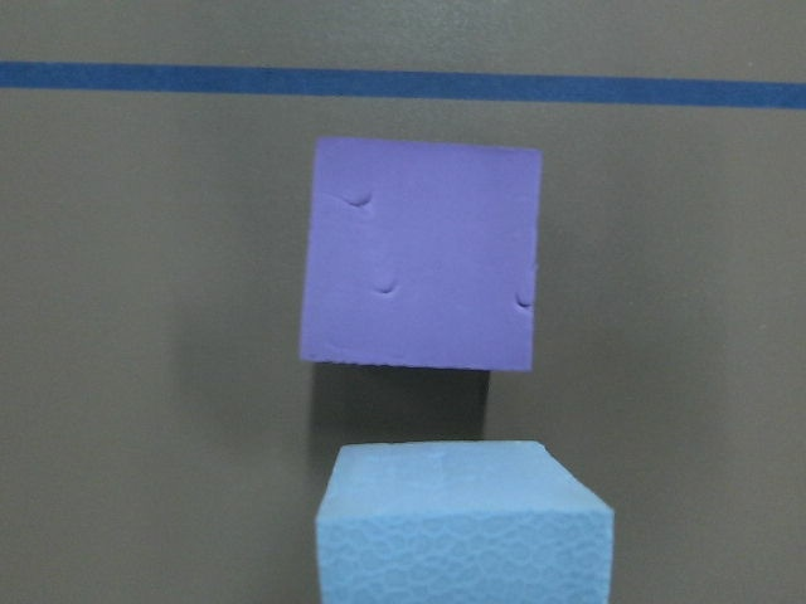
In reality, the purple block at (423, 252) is 0.060 meters wide.
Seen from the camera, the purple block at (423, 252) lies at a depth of 0.152 meters.
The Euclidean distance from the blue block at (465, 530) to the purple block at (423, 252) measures 0.070 meters.
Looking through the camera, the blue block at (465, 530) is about 0.112 meters away.
